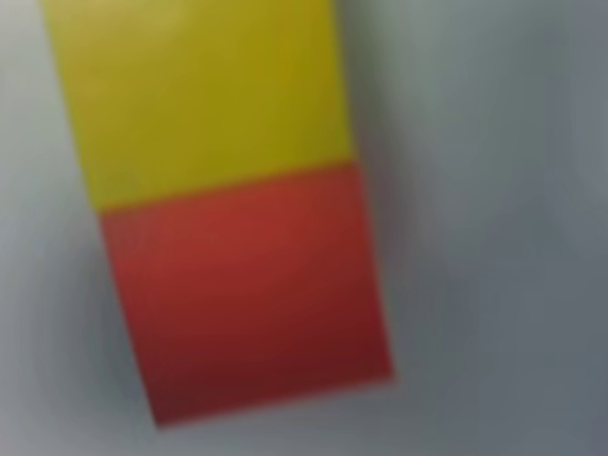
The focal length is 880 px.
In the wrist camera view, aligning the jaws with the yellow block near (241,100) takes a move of 1 cm left and 3 cm up.
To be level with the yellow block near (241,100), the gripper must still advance 2 cm.
